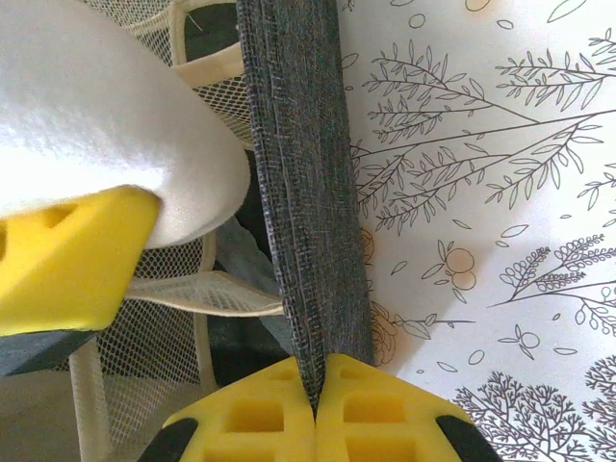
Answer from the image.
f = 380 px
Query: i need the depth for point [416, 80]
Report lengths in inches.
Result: 5.9in
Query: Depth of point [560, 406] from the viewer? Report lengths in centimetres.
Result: 13.1cm
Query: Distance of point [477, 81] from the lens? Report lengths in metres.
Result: 0.139m
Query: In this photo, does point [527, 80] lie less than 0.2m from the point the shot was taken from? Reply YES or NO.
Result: YES
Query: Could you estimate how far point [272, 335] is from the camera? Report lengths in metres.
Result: 0.174m
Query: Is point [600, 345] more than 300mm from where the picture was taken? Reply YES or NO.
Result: NO
